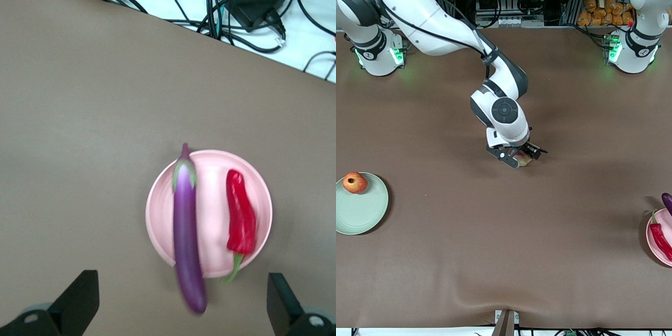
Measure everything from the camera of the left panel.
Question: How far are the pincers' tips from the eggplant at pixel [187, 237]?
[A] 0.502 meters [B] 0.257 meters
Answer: B

